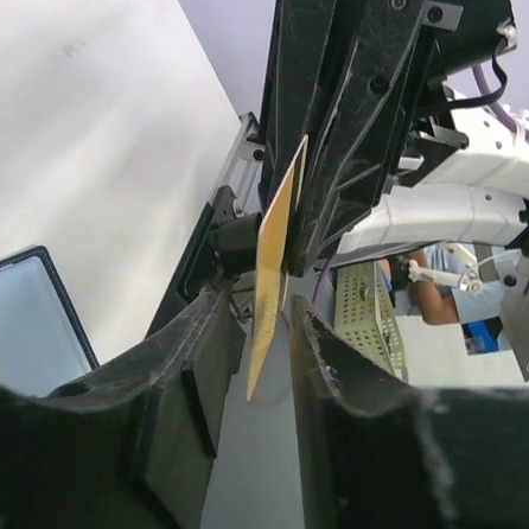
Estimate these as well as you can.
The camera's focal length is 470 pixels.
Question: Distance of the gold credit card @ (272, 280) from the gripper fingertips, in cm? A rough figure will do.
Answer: 1 cm

